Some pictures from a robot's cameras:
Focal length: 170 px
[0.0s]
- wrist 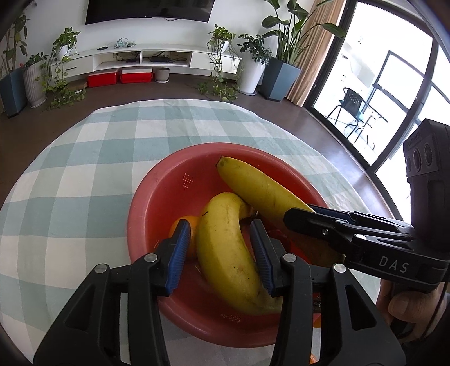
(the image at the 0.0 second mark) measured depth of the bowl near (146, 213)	5 inches
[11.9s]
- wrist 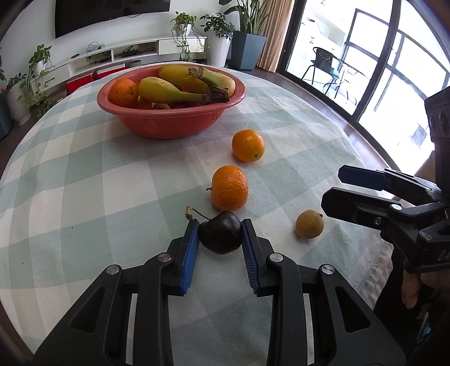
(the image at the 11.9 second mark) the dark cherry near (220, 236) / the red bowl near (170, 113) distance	4 inches
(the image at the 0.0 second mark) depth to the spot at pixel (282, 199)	6 inches
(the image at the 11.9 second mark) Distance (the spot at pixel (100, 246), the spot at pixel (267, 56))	108 inches
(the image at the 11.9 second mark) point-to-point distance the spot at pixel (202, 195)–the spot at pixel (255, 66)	109 inches
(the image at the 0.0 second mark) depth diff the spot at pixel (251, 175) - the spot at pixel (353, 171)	-51 inches
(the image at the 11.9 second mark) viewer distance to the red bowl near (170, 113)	5 inches
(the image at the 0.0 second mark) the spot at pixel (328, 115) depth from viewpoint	86 inches
